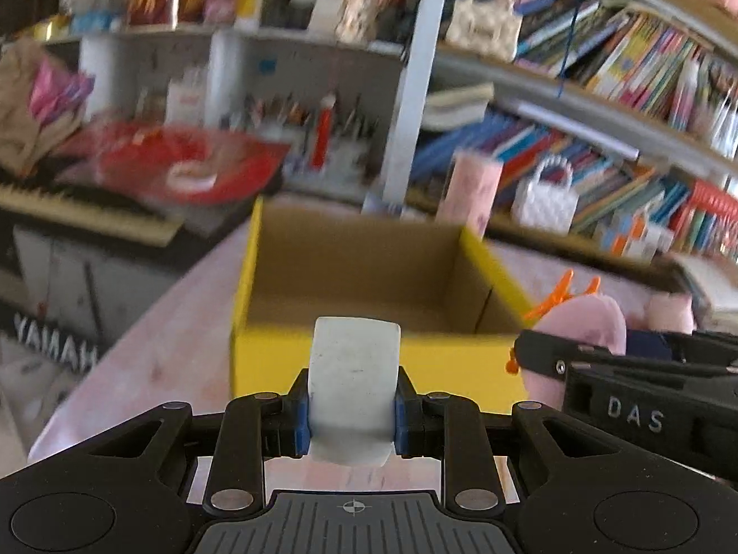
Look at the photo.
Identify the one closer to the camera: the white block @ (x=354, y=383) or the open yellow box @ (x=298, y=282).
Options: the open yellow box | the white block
the white block

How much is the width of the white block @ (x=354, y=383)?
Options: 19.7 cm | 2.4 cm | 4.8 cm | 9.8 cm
2.4 cm

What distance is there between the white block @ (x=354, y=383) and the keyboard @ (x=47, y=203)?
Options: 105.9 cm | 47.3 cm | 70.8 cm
70.8 cm

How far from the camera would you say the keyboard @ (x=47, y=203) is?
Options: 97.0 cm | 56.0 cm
56.0 cm

